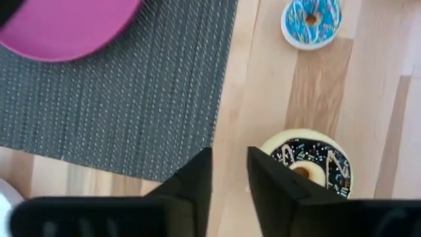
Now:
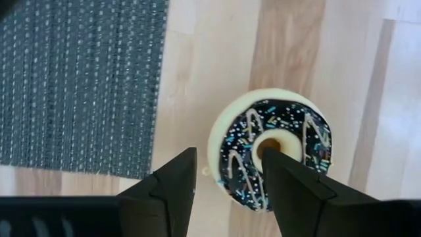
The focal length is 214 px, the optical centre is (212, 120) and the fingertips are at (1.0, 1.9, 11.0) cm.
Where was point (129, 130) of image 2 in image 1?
[192, 153]
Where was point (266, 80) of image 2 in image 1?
[298, 121]
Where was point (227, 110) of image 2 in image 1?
[267, 144]
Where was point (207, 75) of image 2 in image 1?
[252, 115]
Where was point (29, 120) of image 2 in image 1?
[125, 141]
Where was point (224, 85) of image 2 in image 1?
[265, 123]
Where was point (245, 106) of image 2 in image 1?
[280, 142]
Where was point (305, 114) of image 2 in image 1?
[328, 151]
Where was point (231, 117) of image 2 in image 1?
[270, 149]
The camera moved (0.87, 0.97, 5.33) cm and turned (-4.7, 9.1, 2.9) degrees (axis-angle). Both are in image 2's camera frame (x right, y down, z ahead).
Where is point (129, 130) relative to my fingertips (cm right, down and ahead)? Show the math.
In image 1: (192, 153)
Lens distortion: small
Corrected for the turn = (192, 153) rotated by (4.7, -9.1, -2.9) degrees = (159, 138)
Disparity in x = 159 - 129 = 30 px
Pixels from centre = 159 - 212 = -53 px
Depth = (focal length · move right - pixels from centre · move ahead) / disparity = (214 · 0.87 - (-53) · 5.33) / 30 = (186.18 - (-282.49)) / 30 = 468.67 / 30 = 15.6 cm
Right of the camera = (x - centre x) · depth / focal length = (129 - 212) · 15.6 / 214 = -6.1 cm
Down from the camera = (y - centre y) · depth / focal length = (130 - 120) · 15.6 / 214 = 0.7 cm
From the fingertips = (right, down, depth) - fingertips = (-6.1, 0.7, 15.6) - (1.0, 1.9, 11.0) = (-7.1, -1.2, 4.6) cm
Between the fingers? no
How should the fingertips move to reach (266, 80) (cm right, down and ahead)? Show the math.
In image 1: (298, 121)
Lens distortion: small
Corrected for the turn = (298, 121) rotated by (4.7, -9.1, -2.9) degrees = (260, 100)
Disparity in y = 100 - 80 = 20 px
Pixels from centre = 100 - 120 = -20 px
Depth = (focal length · move down - pixels from centre · move ahead) / disparity = (214 · 0.97 - (-20) · 5.33) / 20 = (207.58 - (-106.6)) / 20 = 314.18 / 20 = 15.7 cm
Right of the camera = (x - centre x) · depth / focal length = (266 - 212) · 15.7 / 214 = 4.0 cm
Down from the camera = (y - centre y) · depth / focal length = (80 - 120) · 15.7 / 214 = -2.9 cm
From the fingertips = (right, down, depth) - fingertips = (4.0, -2.9, 15.7) - (1.0, 1.9, 11.0) = (3.0, -4.8, 4.7) cm
Between the fingers? no
